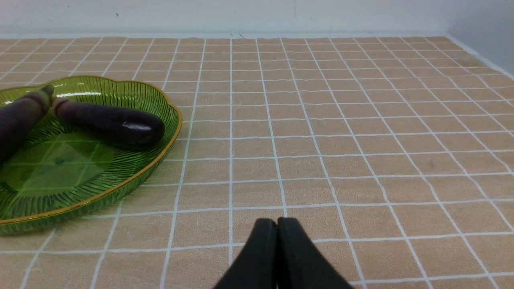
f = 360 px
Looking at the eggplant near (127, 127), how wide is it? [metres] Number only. 0.038
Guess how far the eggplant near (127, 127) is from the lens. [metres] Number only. 0.357
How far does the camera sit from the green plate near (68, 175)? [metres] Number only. 0.355
